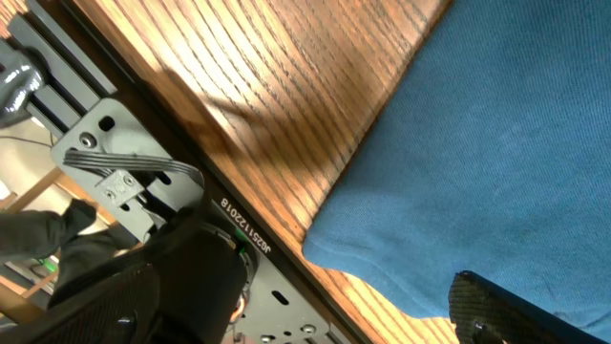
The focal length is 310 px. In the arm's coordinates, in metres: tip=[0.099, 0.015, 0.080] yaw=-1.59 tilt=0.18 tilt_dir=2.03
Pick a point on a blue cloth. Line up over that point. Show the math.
Blue cloth: at (472, 191)
Going straight down, the gripper lands at: (332, 150)
Offset right in the picture ≈ 0.078 m
Offset up in the picture ≈ -0.016 m
Picture right, in the arm's axes = (cos(yaw), sin(yaw)) = (cos(-1.59), sin(-1.59)) = (-0.019, -1.000)
Picture up, in the arm's axes = (-sin(yaw), cos(yaw)) = (1.000, -0.019)
Move = offset right × picture right + offset up × picture up = 0.078 × (-0.019, -1.000) + (-0.016) × (1.000, -0.019) = (-0.017, -0.078) m
Target = tip + move = (0.099, 0.015) + (-0.017, -0.078) = (0.082, -0.063) m
Distance to move = √((-0.017)² + (-0.078)²) = 0.080 m
Already lined up (within 0.02 m)? 0.080 ≥ 0.02, so no
